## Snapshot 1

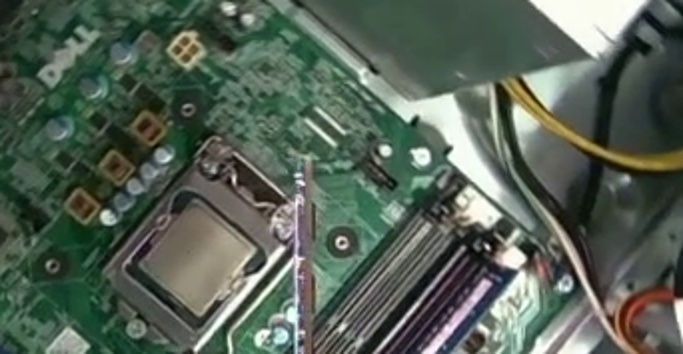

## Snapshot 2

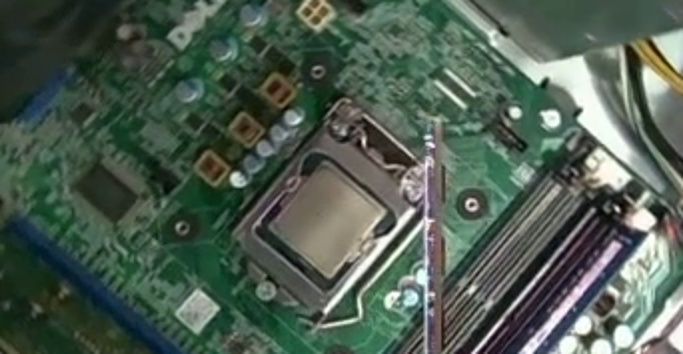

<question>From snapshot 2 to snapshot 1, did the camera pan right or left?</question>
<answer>right</answer>
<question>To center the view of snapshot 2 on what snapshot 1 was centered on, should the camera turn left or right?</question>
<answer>right</answer>
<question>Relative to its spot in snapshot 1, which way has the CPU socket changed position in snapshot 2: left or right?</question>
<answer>right</answer>
